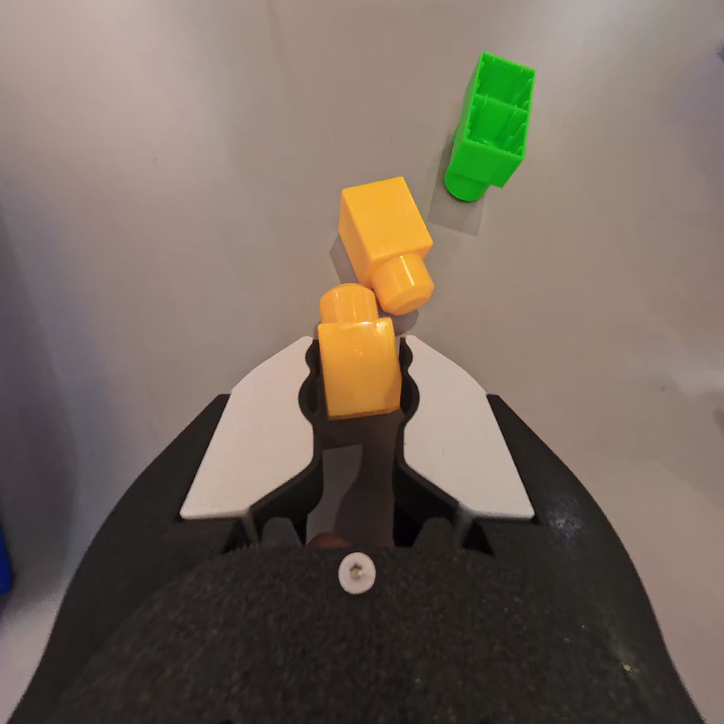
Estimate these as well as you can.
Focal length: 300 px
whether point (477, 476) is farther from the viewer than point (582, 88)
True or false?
false

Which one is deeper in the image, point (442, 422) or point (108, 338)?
point (108, 338)

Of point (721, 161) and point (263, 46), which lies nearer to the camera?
point (263, 46)

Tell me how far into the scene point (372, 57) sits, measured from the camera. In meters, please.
0.204 metres

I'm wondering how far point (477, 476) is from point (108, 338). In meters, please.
0.164 metres

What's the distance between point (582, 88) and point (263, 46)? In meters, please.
0.227 metres

